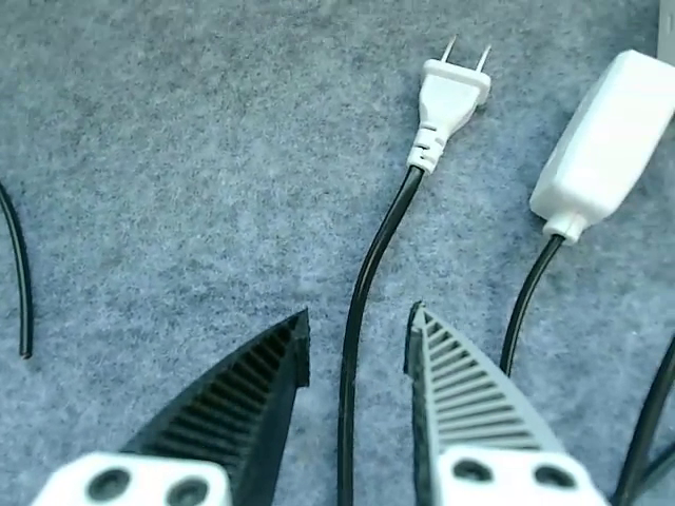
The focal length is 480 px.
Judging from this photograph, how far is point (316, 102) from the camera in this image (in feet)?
0.562

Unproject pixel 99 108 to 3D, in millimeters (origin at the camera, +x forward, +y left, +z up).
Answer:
(180, 90, 55)

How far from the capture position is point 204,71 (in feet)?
0.589

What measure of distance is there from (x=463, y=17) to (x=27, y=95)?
0.552ft

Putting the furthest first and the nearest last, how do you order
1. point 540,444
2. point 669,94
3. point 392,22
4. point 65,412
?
point 392,22
point 65,412
point 669,94
point 540,444

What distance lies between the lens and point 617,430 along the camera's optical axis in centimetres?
13.6

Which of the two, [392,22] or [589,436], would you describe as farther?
[392,22]

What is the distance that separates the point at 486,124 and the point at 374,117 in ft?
0.125

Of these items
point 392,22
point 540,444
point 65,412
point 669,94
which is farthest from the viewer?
point 392,22

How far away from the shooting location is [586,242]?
150 mm

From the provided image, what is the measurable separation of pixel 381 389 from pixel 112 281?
97 millimetres

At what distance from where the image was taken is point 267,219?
163mm

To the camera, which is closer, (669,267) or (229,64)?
(669,267)

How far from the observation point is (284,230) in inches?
6.34

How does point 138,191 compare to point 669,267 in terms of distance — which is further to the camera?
point 138,191

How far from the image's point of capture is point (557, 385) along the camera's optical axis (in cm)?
14.1

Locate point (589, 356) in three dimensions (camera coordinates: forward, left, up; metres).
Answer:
(0.142, -0.074, -0.031)

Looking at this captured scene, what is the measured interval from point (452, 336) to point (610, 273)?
6.9 centimetres

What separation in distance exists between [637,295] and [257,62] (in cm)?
15.0

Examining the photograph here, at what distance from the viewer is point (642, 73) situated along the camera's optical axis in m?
0.132

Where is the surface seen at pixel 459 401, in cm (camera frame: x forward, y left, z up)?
(8.9, -2.3, -2.8)

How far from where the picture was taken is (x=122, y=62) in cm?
18.4

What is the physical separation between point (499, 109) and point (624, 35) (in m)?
0.052
